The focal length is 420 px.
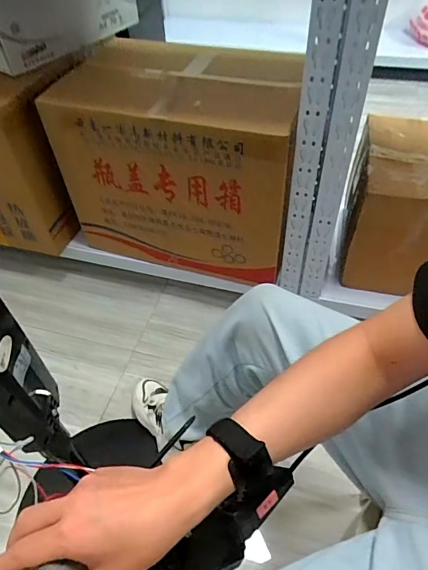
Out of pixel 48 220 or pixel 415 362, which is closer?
pixel 415 362

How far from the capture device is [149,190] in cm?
104.5

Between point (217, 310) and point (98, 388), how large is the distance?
16.04 inches

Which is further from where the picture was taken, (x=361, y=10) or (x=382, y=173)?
(x=382, y=173)

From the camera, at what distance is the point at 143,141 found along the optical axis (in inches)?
36.40

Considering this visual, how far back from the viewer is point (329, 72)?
680 millimetres

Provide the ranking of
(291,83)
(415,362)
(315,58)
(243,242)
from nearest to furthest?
(415,362) < (315,58) < (291,83) < (243,242)

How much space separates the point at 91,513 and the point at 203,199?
0.779 m

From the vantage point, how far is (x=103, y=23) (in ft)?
4.200

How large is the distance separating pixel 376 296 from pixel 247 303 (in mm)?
594

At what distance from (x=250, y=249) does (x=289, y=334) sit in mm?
503

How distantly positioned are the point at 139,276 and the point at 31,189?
0.403 m

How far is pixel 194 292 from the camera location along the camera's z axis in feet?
4.307

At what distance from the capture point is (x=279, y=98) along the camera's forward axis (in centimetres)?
93.1

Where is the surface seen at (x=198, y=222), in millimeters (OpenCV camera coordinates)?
(-38, -158, 1054)

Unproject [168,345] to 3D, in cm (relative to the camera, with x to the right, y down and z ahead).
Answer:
(-13.0, 17.4, 120.7)

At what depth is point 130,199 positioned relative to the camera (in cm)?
108.6

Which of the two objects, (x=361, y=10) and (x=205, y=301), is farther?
(x=205, y=301)

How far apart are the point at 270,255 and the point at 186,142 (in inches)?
13.57

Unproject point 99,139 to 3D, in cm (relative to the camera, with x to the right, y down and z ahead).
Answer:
(-26.5, -33.6, 97.0)

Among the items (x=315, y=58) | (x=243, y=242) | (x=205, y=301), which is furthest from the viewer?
(x=205, y=301)

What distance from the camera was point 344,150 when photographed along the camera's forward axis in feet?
2.569

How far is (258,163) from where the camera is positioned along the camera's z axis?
84.2cm
